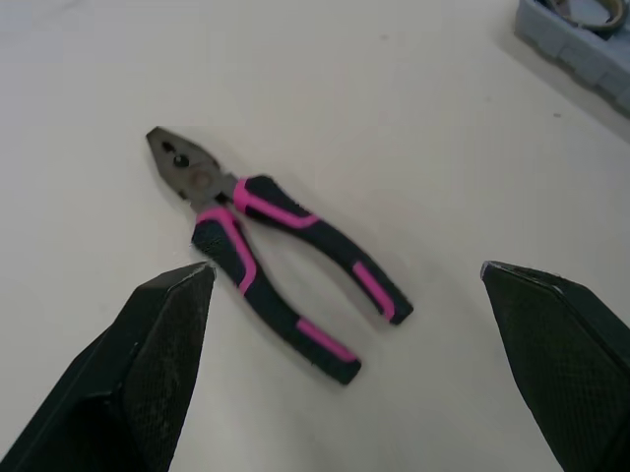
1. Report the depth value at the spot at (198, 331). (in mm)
about 88 mm
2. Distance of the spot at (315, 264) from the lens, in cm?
about 18.2 cm
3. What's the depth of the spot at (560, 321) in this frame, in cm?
about 7.0 cm
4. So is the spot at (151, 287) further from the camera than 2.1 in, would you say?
yep
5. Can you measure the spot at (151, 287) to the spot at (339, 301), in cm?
about 11.1 cm
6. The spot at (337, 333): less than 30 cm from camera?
yep
